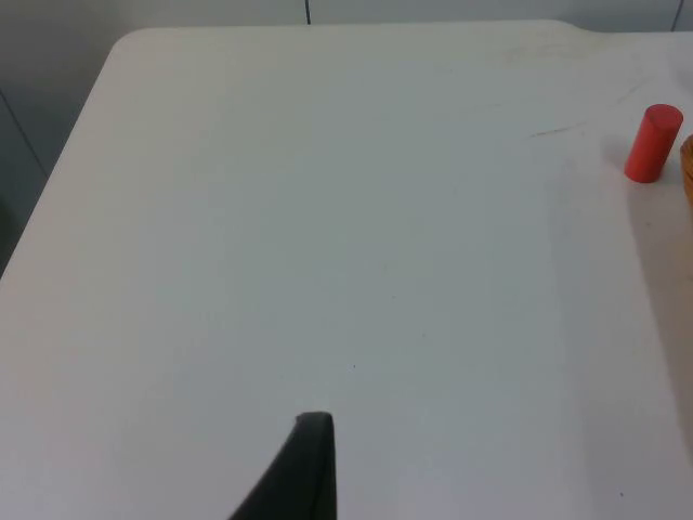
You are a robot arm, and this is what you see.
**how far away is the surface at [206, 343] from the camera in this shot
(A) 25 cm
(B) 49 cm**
(B)

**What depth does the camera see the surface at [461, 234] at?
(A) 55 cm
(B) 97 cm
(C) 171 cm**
(A)

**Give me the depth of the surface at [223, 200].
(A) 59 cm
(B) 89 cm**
(A)

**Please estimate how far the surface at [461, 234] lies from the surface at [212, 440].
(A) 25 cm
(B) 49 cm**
(A)

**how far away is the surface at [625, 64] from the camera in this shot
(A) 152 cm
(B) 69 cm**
(B)

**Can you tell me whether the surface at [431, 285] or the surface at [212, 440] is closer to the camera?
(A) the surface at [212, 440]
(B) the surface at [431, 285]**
(A)

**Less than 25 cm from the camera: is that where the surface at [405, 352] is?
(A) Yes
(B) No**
(B)

